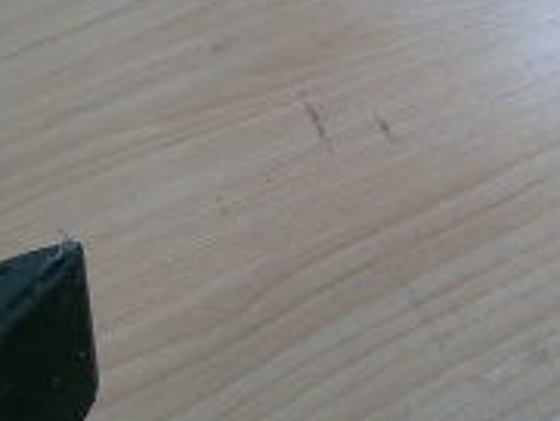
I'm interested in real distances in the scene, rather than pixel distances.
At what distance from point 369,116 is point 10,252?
0.464 ft

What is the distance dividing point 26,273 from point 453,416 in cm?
11.7

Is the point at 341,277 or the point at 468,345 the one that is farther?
the point at 341,277

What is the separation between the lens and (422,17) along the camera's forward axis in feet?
0.914

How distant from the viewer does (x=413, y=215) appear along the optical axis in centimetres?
21.2

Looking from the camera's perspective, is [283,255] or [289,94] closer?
[283,255]

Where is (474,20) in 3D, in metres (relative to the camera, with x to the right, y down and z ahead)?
(0.079, -0.077, 0.268)

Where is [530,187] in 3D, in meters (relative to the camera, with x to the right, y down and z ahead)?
(0.079, -0.007, 0.205)

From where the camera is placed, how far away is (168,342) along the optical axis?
0.207 meters

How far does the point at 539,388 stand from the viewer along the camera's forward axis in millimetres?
164

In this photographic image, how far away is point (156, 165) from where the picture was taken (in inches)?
10.38

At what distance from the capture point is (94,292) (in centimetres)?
22.9

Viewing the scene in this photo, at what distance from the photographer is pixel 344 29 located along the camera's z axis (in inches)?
11.35

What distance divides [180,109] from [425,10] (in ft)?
0.362

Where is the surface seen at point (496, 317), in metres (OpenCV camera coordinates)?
(0.060, 0.029, 0.180)

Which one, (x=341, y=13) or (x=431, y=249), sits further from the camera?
(x=341, y=13)

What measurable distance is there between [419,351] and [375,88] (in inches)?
4.52

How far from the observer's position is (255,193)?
0.238 metres

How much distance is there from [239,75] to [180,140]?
4.1 centimetres

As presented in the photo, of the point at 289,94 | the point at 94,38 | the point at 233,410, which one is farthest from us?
the point at 94,38

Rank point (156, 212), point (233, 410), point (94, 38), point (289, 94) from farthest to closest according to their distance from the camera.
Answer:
1. point (94, 38)
2. point (289, 94)
3. point (156, 212)
4. point (233, 410)

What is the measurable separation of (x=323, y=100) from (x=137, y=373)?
0.123 m

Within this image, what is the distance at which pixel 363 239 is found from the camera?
0.691 ft
